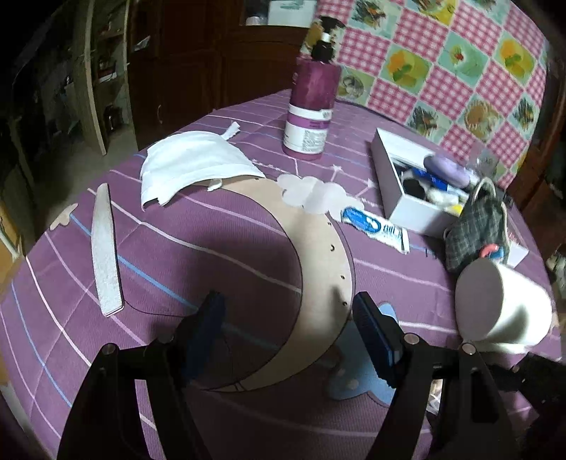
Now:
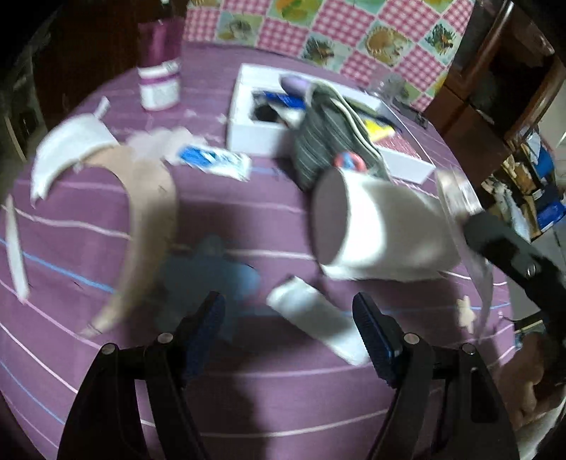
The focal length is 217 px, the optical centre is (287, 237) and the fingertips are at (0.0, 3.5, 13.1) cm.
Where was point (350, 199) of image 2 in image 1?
[503, 290]
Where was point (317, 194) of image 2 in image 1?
[464, 277]
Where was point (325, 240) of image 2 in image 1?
[471, 319]
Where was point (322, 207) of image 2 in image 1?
[470, 290]
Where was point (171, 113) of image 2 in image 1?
[316, 162]
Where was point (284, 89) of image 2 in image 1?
[427, 167]
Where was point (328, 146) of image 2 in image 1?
[482, 238]
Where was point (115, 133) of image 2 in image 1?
[256, 164]
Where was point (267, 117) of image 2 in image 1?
[414, 192]
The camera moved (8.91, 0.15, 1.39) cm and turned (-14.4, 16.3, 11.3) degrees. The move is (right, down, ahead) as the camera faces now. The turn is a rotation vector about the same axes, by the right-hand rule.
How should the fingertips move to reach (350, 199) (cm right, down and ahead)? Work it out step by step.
Same point in image 1: (503, 290)
Lens distortion: too large to triangulate
Depth ≈ 12.3 cm
Right of the camera = (x − centre x) × depth ÷ focal length = (350 − 287) × 12.3 ÷ 217 = 3.6 cm
Down from the camera = (y − centre y) × depth ÷ focal length = (199 − 237) × 12.3 ÷ 217 = -2.2 cm
Offset = (right, down, depth) − fingertips = (3.6, -2.2, 12.3) − (0.0, 3.5, 13.1) = (3.6, -5.7, -0.8) cm
Between the fingers? no
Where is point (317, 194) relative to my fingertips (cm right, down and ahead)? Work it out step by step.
Same point in image 1: (464, 277)
Lens distortion: too large to triangulate
Depth ≈ 17.4 cm
Right of the camera ≈ 2.4 cm
Down from the camera ≈ -3.6 cm
Offset = (right, down, depth) − fingertips = (2.4, -3.6, 17.4) − (0.0, 3.5, 13.1) = (2.4, -7.1, 4.3) cm
Between the fingers? no
